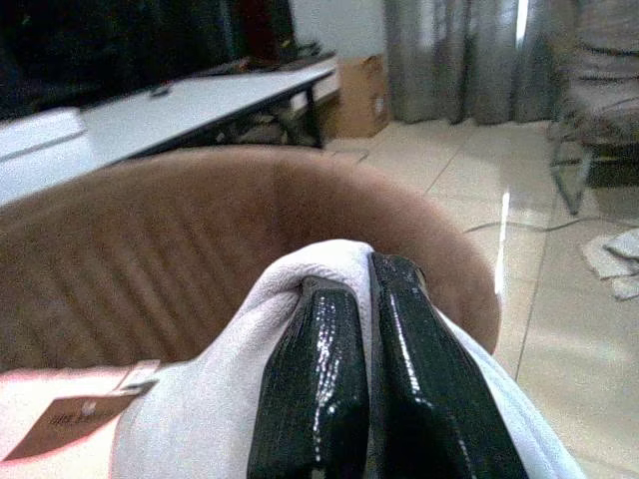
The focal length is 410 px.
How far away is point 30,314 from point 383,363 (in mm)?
600

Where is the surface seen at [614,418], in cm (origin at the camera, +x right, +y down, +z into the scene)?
(60.0, 37.1, 84.0)

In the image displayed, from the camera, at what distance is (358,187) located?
548 mm

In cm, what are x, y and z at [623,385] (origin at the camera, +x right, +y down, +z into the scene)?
(66.1, 32.4, 89.6)

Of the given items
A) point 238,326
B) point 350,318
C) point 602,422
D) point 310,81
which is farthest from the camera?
point 310,81

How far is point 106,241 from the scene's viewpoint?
22.17 inches

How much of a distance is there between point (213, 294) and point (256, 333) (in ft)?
1.67

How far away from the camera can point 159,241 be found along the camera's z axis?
574 mm

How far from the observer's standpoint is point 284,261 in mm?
104

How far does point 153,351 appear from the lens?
57.2 cm

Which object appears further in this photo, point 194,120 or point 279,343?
point 194,120

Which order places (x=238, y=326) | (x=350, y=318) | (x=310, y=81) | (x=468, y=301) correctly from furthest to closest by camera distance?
1. (x=310, y=81)
2. (x=468, y=301)
3. (x=238, y=326)
4. (x=350, y=318)

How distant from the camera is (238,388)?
0.10 metres

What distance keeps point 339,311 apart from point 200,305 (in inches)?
21.48

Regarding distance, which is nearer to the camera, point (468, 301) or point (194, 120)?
point (468, 301)

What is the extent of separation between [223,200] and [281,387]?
21.47 inches

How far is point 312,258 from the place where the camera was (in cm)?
9.7

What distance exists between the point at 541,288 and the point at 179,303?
1.06m

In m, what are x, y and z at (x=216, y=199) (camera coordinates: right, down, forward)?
(-0.154, -0.057, 0.586)

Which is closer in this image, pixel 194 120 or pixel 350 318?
pixel 350 318

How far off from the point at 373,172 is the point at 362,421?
537 millimetres

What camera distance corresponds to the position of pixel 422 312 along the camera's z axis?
7.3cm

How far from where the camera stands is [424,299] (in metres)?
0.08
